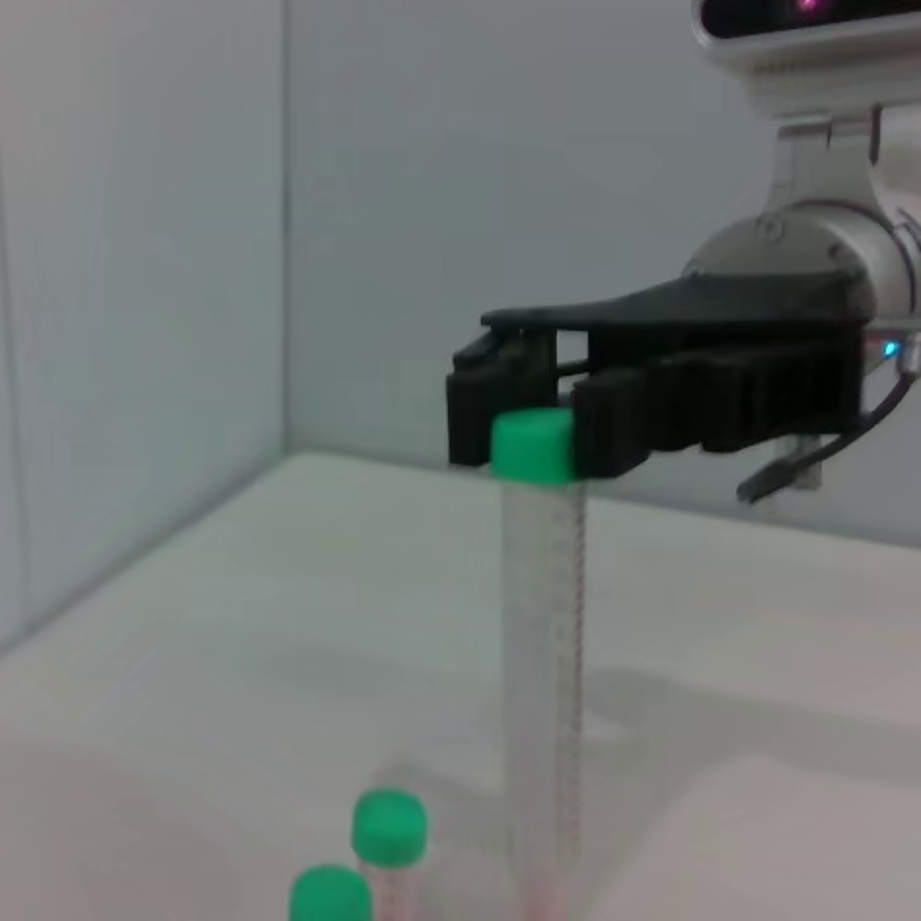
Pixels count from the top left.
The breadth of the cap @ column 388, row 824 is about 2.0 centimetres.
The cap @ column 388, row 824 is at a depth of 32.4 centimetres.
